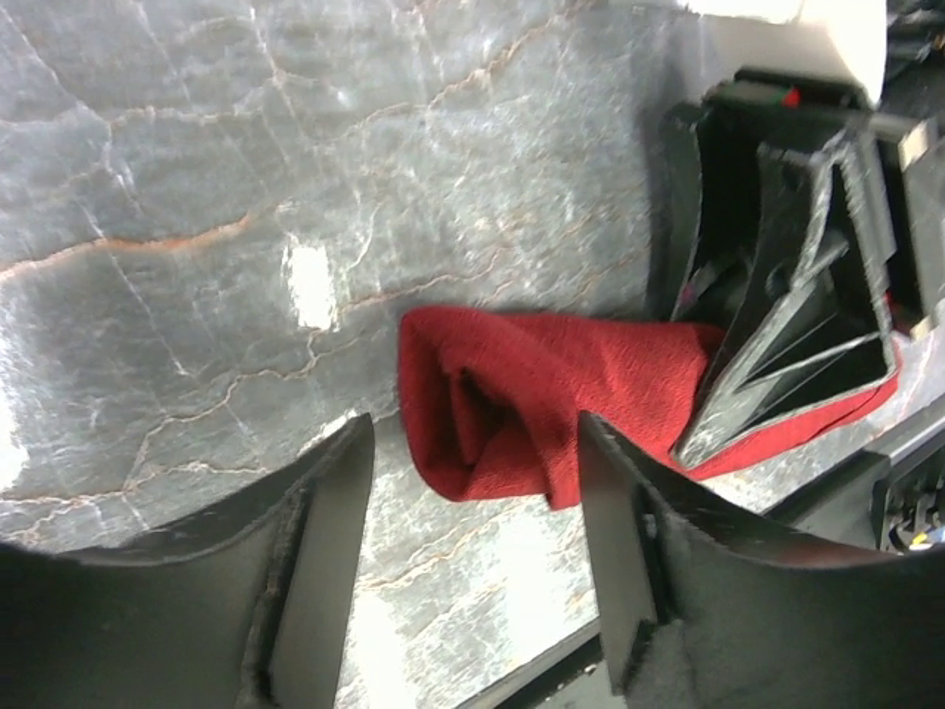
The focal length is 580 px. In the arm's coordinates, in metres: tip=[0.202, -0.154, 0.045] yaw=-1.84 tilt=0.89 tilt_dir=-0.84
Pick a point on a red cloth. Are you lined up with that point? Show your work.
Red cloth: at (496, 387)
Going straight down, the gripper lands at: (410, 401)
Offset right in the image ≈ 0.017 m
Offset up in the image ≈ 0.006 m
Image right, in the arm's axes = (cos(yaw), sin(yaw)) = (cos(-1.84), sin(-1.84)) = (-0.266, -0.964)
Image up, in the arm's axes = (-sin(yaw), cos(yaw)) = (0.964, -0.266)
Move = offset right · image right + offset up · image up = 0.017 · (-0.266, -0.964) + 0.006 · (0.964, -0.266) = (0.001, -0.018) m
Target = tip + move = (0.202, -0.154) + (0.001, -0.018) = (0.203, -0.172) m
Distance to move = √(0.001² + (-0.018)²) = 0.018 m
Lined up (within 0.02 m)? 0.018 < 0.02, so yes
